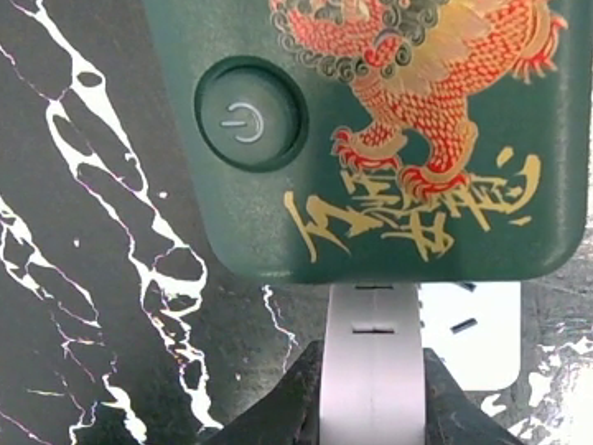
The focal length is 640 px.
- How far is pixel (251, 96) from me, looking through this camera?
- Depth: 8.4 centimetres.
- What distance is pixel (206, 96) from the camera at?
- About 8.6 centimetres from the camera.
- What is the distance between the camera and pixel (129, 417)?
- Pixel (129, 417) sits about 25.9 centimetres away.
- Between pixel (381, 78) and pixel (25, 162), which is nearer the lens?
- It's pixel (381, 78).
- Where along the depth axis is pixel (394, 55), counting from the camera?
- It's about 7.8 centimetres away.
- Quick check: how far is pixel (206, 96) from pixel (129, 417)?
- roughly 20.4 centimetres
